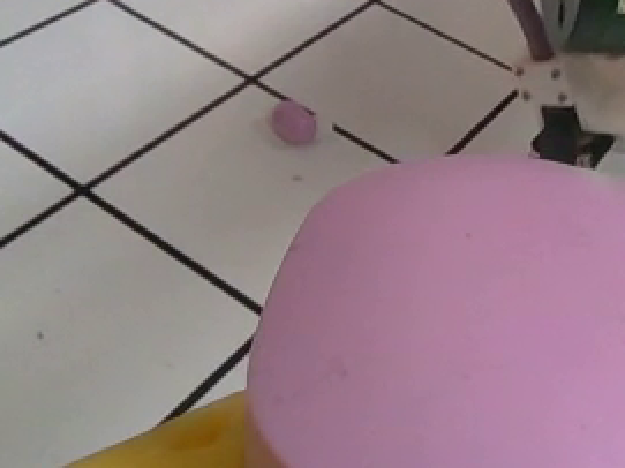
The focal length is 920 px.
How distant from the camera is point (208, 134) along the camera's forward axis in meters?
0.410

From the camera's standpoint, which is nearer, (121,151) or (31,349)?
(31,349)

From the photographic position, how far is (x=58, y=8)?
46.7 centimetres

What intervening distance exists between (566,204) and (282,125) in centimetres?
33.0

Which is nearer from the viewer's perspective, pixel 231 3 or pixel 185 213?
pixel 185 213

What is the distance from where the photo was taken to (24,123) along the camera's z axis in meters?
0.409

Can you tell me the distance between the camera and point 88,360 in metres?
0.330

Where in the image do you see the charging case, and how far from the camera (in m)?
(501,404), 0.063 m

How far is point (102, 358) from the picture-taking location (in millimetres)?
331

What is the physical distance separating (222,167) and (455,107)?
0.387ft

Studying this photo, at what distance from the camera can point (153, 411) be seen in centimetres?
31.8

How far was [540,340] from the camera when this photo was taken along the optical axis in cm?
6.8

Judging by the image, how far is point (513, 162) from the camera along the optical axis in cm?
9.0

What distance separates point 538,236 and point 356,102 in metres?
0.360

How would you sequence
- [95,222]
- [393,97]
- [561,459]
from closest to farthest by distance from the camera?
[561,459] < [95,222] < [393,97]

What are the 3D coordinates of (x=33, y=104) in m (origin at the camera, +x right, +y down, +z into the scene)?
(-0.120, -0.057, 0.416)

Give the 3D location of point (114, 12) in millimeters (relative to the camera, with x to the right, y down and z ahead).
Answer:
(-98, -111, 468)

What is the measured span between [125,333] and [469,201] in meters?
0.270
